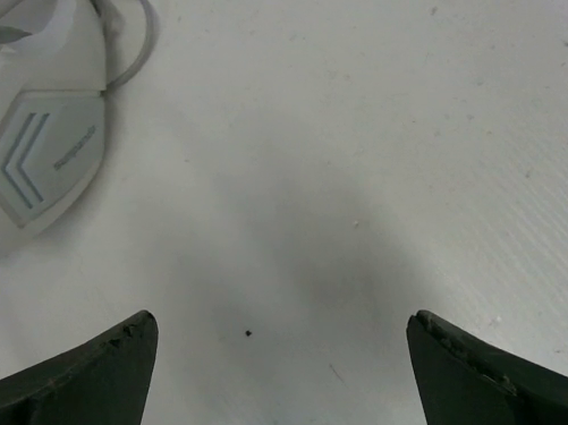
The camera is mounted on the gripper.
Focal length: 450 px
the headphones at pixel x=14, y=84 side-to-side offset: 11.9 centimetres to the left.
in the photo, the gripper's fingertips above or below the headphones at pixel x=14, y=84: Below.
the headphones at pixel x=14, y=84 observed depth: 19.7 centimetres.
